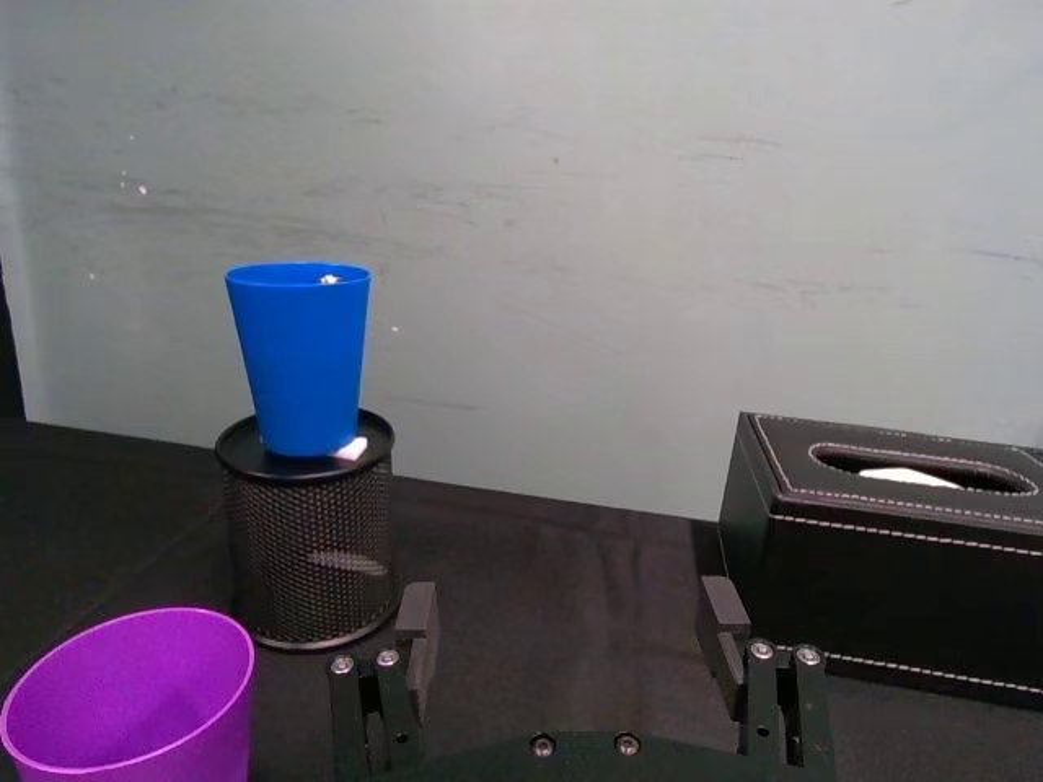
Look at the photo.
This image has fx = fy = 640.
**Would the blue cup seen at column 299, row 359 make it through a 3 cm-wide passage? (Y/N)**
N

**Hey, which is nearer the camera, the black tissue box seen at column 887, row 546 or the purple cup seen at column 132, row 709?**
the purple cup

**Along its longest axis, how long is the blue cup seen at column 299, row 359? Answer in centimeters.**
around 9.5 cm

